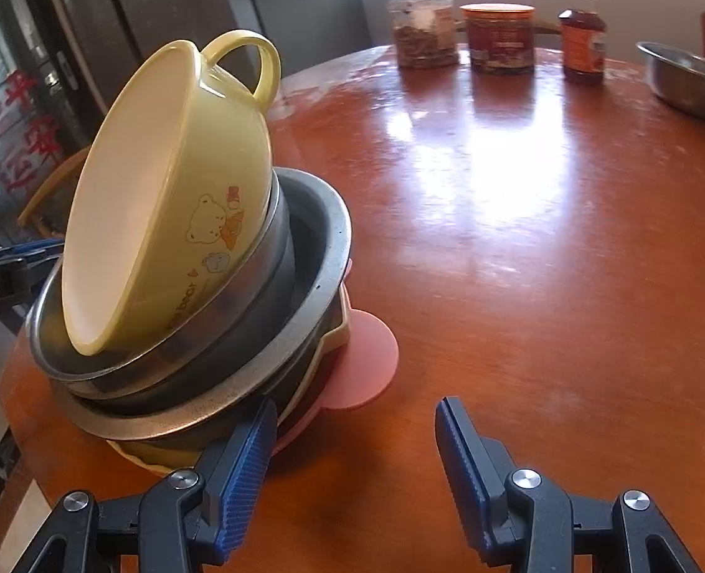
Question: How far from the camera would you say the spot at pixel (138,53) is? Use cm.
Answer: 94.8

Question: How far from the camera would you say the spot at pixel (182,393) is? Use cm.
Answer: 10.6

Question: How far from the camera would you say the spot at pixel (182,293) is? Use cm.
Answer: 10.1

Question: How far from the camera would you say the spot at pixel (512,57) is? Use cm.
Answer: 41.0

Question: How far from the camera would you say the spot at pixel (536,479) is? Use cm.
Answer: 7.2

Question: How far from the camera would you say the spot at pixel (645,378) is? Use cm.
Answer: 13.6

